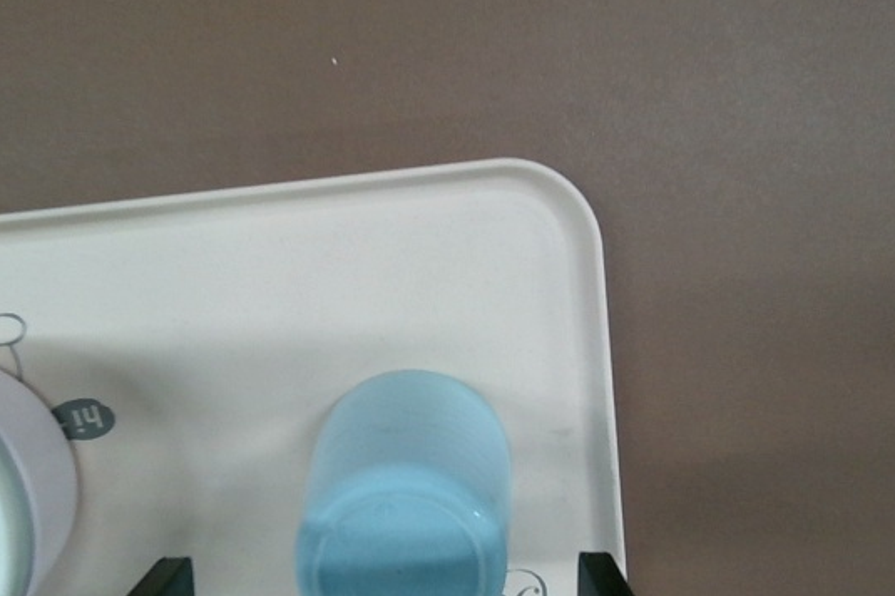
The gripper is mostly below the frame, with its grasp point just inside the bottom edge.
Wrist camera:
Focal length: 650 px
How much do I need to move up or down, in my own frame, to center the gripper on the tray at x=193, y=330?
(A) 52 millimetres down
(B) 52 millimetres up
(B)
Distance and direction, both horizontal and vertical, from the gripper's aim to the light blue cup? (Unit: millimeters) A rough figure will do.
3 millimetres right, 6 millimetres up.
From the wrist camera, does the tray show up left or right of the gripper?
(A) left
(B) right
(A)
